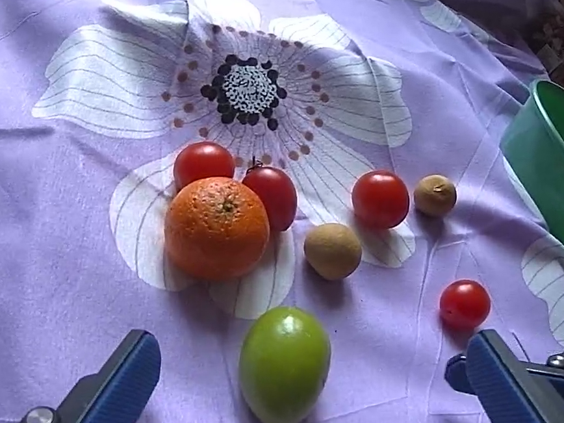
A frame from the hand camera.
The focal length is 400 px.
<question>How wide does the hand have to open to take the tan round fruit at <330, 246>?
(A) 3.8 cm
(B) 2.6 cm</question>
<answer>(B) 2.6 cm</answer>
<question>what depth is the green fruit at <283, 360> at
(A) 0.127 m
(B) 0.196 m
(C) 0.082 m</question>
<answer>(A) 0.127 m</answer>
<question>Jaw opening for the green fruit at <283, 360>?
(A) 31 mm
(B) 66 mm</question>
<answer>(A) 31 mm</answer>
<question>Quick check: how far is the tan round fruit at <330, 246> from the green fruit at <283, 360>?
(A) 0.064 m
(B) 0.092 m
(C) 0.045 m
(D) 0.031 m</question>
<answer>(A) 0.064 m</answer>
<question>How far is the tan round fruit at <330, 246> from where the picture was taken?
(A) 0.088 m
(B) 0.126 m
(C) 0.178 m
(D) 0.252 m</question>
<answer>(C) 0.178 m</answer>
